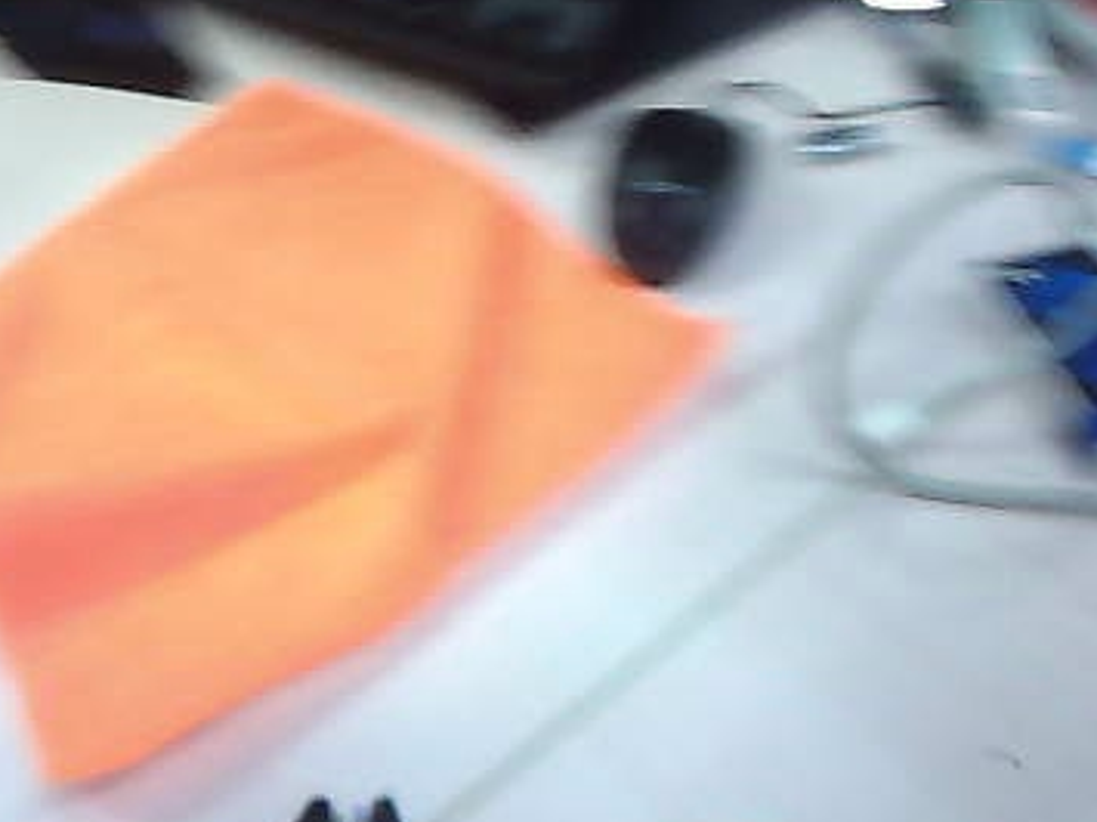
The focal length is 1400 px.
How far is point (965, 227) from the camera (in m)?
0.622
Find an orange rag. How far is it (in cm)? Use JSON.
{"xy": [217, 431], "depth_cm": 56.4}
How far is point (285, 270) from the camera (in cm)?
62.7
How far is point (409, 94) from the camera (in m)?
0.706
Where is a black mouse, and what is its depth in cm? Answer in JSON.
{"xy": [678, 174], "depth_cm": 60.6}
